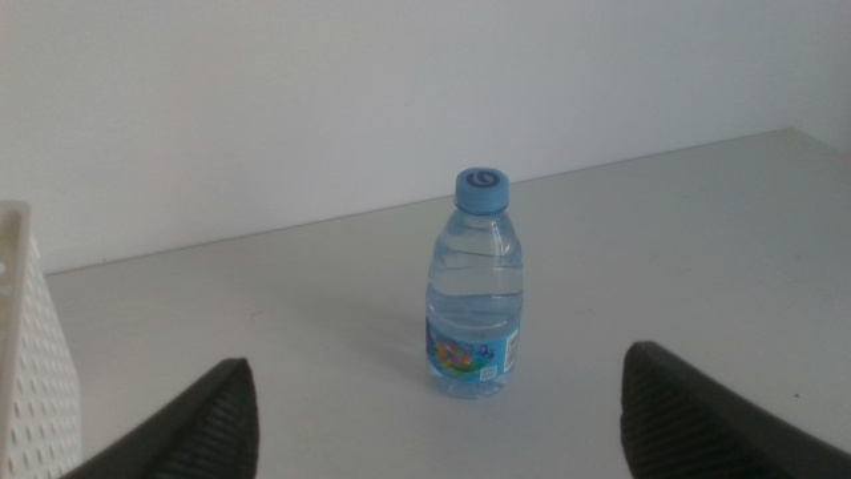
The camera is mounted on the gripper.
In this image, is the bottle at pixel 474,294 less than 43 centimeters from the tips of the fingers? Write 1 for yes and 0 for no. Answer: 1
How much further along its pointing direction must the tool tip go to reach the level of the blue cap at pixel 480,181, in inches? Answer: Roughly 9 inches.
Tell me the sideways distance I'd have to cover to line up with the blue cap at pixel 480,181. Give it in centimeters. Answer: Right by 3 centimeters.
